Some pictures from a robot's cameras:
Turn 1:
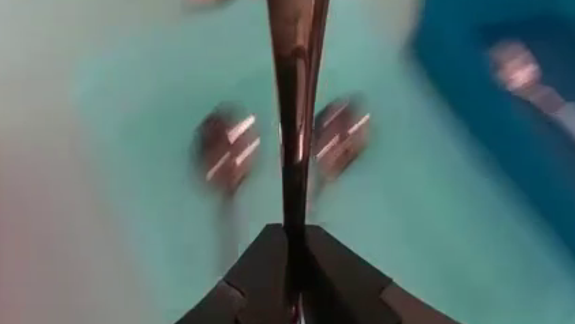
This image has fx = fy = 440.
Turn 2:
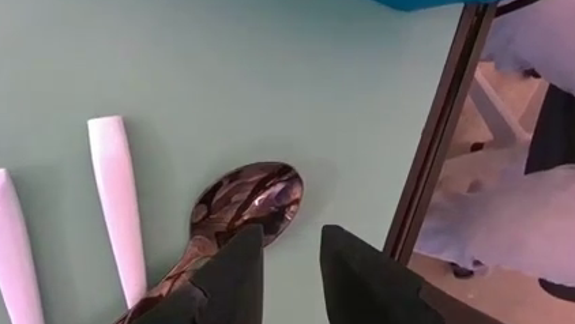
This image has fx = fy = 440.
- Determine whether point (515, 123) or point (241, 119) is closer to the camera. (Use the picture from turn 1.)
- Point (515, 123)
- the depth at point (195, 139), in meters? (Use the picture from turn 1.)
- Approximately 0.310 meters
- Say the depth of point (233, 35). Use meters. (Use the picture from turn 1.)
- Approximately 0.357 meters
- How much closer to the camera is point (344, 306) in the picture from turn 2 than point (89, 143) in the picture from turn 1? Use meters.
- 0.212 meters
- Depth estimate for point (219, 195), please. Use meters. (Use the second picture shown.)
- Approximately 0.189 meters
